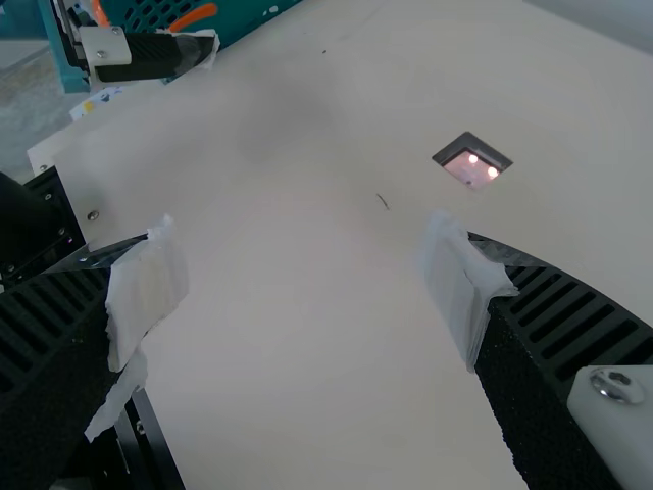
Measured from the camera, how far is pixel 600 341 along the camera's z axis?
0.229 feet

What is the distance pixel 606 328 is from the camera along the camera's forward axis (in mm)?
71

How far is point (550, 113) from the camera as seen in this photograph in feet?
1.32

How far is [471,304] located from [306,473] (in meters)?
0.27

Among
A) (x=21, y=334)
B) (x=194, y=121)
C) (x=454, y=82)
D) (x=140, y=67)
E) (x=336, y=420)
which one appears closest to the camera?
(x=21, y=334)

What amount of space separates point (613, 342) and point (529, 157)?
36.0 cm

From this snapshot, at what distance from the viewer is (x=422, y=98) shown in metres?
0.45

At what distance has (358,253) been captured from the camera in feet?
1.24

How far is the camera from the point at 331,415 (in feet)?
1.04

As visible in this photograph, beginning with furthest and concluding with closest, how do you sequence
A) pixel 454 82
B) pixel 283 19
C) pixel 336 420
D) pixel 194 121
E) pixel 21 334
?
pixel 283 19 > pixel 194 121 > pixel 454 82 > pixel 336 420 > pixel 21 334

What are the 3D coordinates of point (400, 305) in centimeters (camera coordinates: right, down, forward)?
(6.3, 5.3, 34.7)

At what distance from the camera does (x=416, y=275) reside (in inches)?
14.02

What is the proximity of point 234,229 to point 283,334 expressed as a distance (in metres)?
0.13

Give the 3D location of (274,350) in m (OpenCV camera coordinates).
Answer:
(-0.046, 0.093, 0.353)

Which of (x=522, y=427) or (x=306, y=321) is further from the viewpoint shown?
(x=306, y=321)

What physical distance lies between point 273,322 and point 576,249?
26.9 centimetres

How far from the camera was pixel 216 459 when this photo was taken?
0.32m

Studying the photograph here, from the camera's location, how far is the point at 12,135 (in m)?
1.82

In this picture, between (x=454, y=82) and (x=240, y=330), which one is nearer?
(x=240, y=330)

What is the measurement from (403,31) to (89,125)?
657 mm

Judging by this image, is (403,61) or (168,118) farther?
(168,118)

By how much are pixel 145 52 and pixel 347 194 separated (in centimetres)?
22.5

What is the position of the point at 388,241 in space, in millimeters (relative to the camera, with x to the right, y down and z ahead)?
(57, -3, 377)
